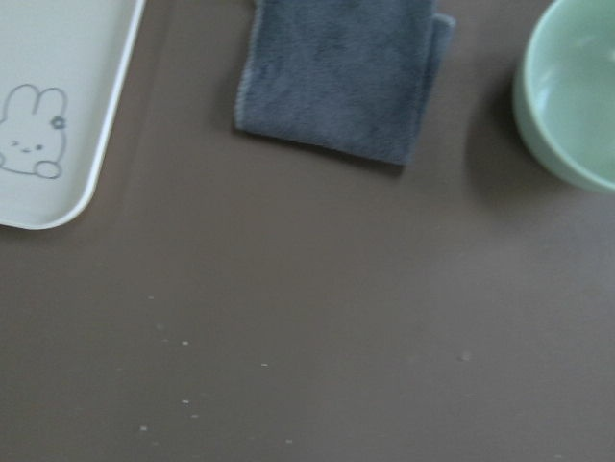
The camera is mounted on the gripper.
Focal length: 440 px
(1) Estimate the distance from the camera to the point at (385, 229). Give it in inches. Answer in JSON.
Solution: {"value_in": 11.8}
(2) Estimate the distance from the camera to the point at (112, 324). Give it in inches. Answer in JSON.
Solution: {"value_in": 11.6}
(3) Estimate the distance from the camera to the point at (371, 192). Give it in inches. Answer in JSON.
Solution: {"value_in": 11.9}
(4) Estimate the distance from the camera to the point at (574, 143). Give it in inches. Answer in JSON.
Solution: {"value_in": 11.8}
(5) Estimate the distance from the camera to the point at (265, 417). Give it in inches. Answer in JSON.
Solution: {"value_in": 11.3}
(6) Estimate the distance from the camera to the point at (169, 178). Give it in inches. Answer in JSON.
Solution: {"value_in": 12.0}
(7) What's the camera's distance to the point at (468, 264)? Give it in inches. Answer in JSON.
Solution: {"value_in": 11.7}
(8) dist the point at (574, 143) to the point at (169, 178)? Give it in inches. Answer in JSON.
Solution: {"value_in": 10.9}
